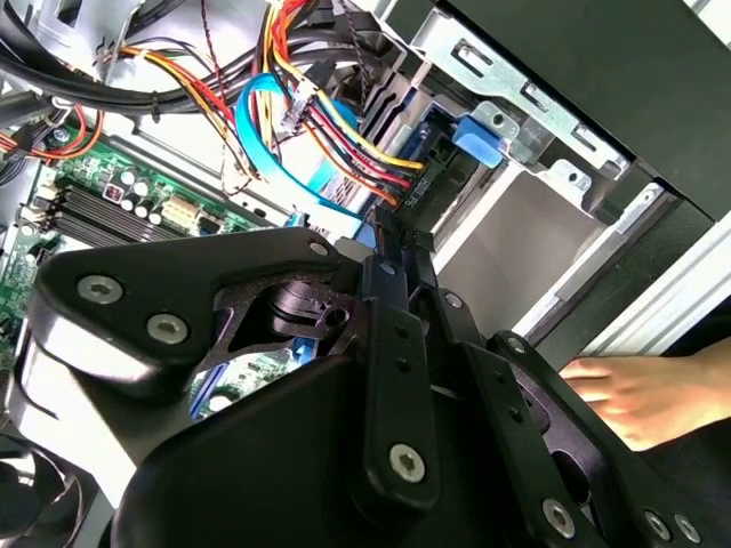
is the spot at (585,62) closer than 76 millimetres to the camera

No.

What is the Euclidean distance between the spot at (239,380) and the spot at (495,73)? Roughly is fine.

325 millimetres.

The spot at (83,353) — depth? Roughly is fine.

64 millimetres.

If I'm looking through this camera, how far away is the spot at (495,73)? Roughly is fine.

131 millimetres.

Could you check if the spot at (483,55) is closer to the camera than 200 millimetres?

Yes.

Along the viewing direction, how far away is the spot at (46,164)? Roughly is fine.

272 millimetres.

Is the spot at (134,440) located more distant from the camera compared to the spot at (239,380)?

No.

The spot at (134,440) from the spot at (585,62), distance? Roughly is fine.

142 millimetres.

